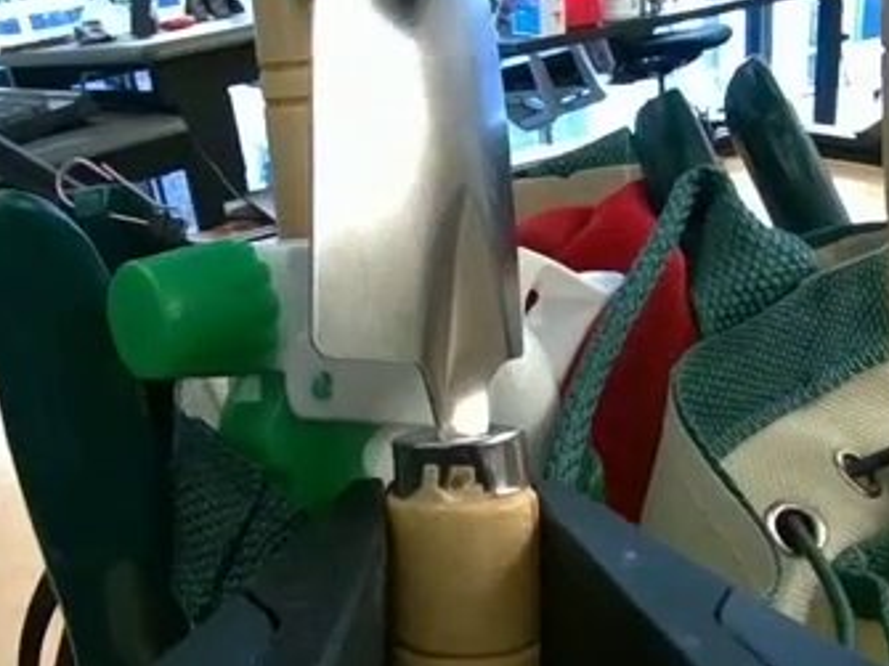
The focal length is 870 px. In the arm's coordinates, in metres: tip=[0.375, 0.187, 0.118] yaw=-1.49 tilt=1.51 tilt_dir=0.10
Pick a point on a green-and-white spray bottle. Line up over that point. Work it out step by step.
Green-and-white spray bottle: at (218, 322)
Spot straight below the gripper: (472, 509)
Offset right in the picture ≈ -0.026 m
Offset up in the picture ≈ 0.008 m
Picture right, in the arm's axes = (cos(yaw), sin(yaw)) = (cos(-1.49), sin(-1.49)) = (0.081, -0.997)
Picture up, in the arm's axes = (-sin(yaw), cos(yaw)) = (0.997, 0.081)
Move = offset right × picture right + offset up × picture up = -0.026 × (0.081, -0.997) + 0.008 × (0.997, 0.081) = (0.006, 0.027) m
New position = tip + move = (0.375, 0.187) + (0.006, 0.027) = (0.381, 0.214) m
Length of the move = √(0.006² + 0.027²) = 0.028 m
Lined up to begin with (within 0.02 m)? 0.028 ≥ 0.02, so no
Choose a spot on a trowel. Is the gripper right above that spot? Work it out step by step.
Trowel: at (412, 179)
Spot straight below the gripper: (472, 509)
Offset right in the picture ≈ 0.001 m
Offset up in the picture ≈ 0.009 m
Picture right, in the arm's axes = (cos(yaw), sin(yaw)) = (cos(-1.49), sin(-1.49)) = (0.081, -0.997)
Picture up, in the arm's axes = (-sin(yaw), cos(yaw)) = (0.997, 0.081)
Move = offset right × picture right + offset up × picture up = 0.001 × (0.081, -0.997) + 0.009 × (0.997, 0.081) = (0.009, 0.000) m
New position = tip + move = (0.375, 0.187) + (0.009, 0.000) = (0.384, 0.187) m
Length of the move = √(0.009² + 0.000²) = 0.009 m
Lined up (within 0.02 m)? 0.009 < 0.02, so yes
